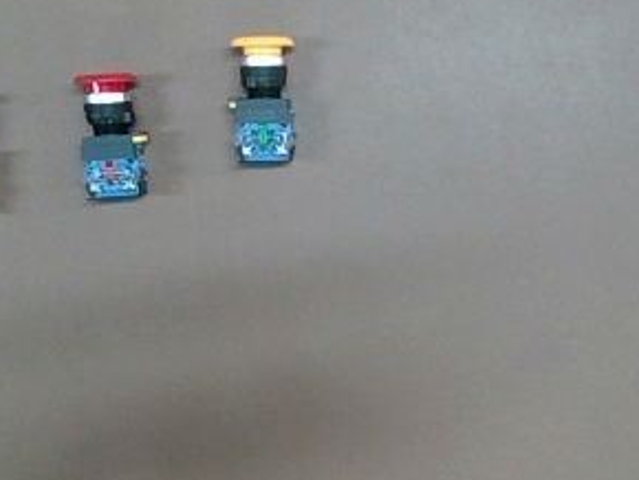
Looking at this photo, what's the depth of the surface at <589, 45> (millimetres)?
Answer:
538 mm
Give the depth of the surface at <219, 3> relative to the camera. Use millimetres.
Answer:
550 mm
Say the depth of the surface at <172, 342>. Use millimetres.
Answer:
578 mm
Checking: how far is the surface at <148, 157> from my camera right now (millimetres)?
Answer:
564 mm
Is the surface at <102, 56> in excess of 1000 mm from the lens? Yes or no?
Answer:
no
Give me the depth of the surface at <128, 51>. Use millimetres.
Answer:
557 mm
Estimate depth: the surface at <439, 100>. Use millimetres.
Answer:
548 mm
